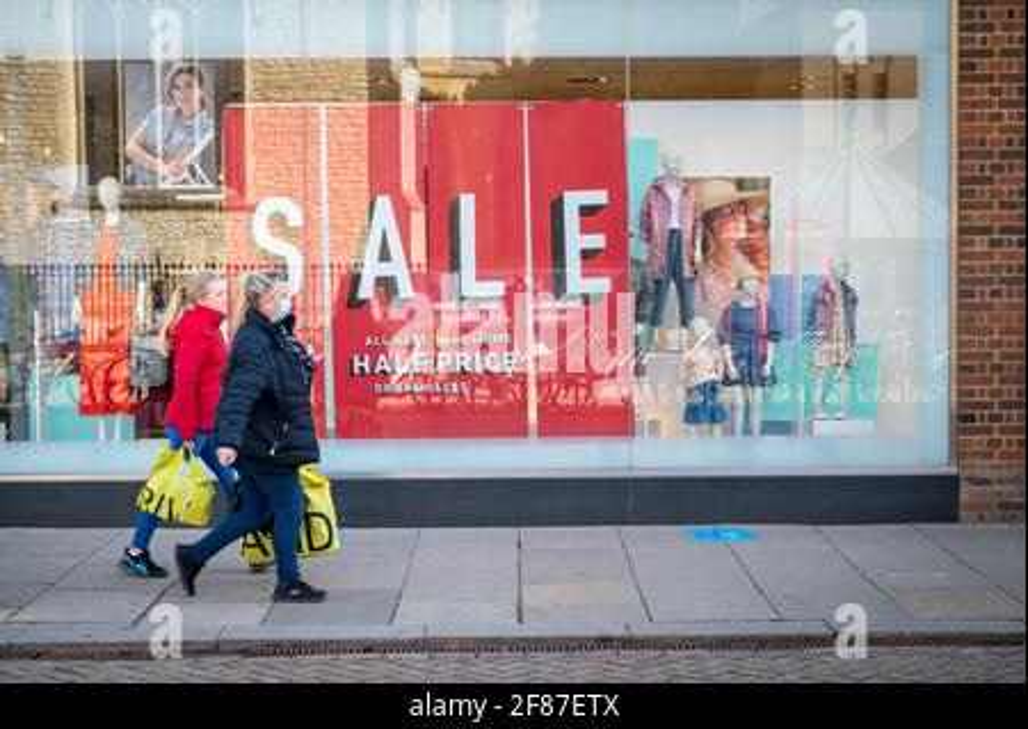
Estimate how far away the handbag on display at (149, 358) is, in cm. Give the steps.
Opposite edges: (149, 334), (149, 389)
True span: about 39.4 cm
Span in the image = 389 - 334 = 55 px
Focal length: about 1550 px
Distance from the camera = focal length * true span / span in the image = 1550 * 39.4 / 55 = 1110.4 cm
